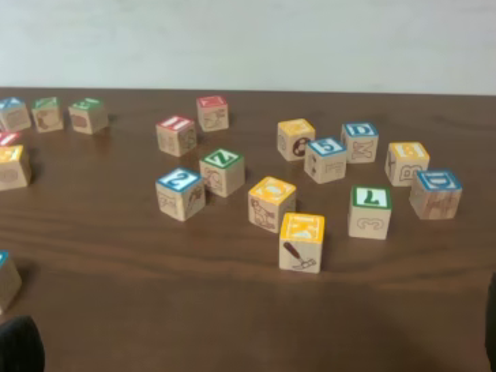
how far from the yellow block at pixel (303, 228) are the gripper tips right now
22.5 cm
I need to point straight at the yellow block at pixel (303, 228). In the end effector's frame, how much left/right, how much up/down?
right 3.3 cm and down 8.7 cm
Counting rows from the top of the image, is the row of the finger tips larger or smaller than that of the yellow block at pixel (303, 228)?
larger
